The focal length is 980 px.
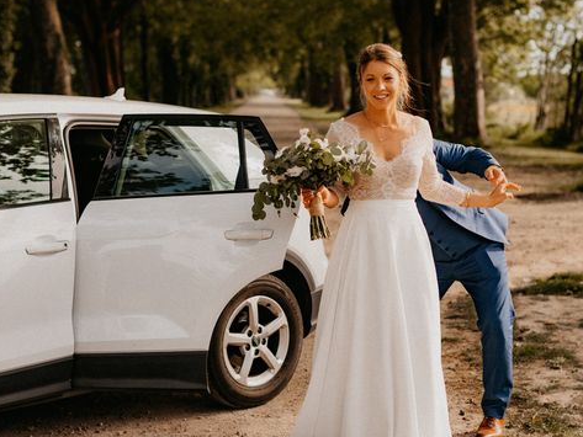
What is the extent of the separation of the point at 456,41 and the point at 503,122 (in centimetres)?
1660

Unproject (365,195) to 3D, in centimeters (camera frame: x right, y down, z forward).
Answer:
(33, -10, 438)

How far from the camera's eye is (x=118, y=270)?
485 cm

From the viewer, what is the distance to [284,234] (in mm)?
5352

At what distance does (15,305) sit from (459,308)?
458 cm

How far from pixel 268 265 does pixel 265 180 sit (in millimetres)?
563

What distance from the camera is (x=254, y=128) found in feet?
18.6

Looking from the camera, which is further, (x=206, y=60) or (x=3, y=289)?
(x=206, y=60)

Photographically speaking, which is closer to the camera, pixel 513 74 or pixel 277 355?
pixel 277 355

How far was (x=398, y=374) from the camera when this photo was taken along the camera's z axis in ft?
14.0

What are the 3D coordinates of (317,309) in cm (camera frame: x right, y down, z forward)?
(15, 53, 569)

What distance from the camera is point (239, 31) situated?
40.9 m

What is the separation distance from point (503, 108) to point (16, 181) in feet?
132

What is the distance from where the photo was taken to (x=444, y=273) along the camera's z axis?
5.01 meters

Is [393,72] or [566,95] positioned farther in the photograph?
[566,95]

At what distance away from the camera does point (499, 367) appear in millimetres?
4951

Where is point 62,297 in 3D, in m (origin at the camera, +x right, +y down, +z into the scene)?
(-1.10, 0.38, 4.70)

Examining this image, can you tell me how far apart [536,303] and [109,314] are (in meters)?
4.59

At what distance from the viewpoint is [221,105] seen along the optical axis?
70731mm

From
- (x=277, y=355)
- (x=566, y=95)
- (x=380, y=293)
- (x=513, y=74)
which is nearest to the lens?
(x=380, y=293)

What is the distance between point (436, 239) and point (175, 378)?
59.5 inches

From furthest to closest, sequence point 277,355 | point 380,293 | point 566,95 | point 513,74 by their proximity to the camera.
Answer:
point 513,74, point 566,95, point 277,355, point 380,293

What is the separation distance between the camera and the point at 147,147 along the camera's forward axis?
5207 millimetres
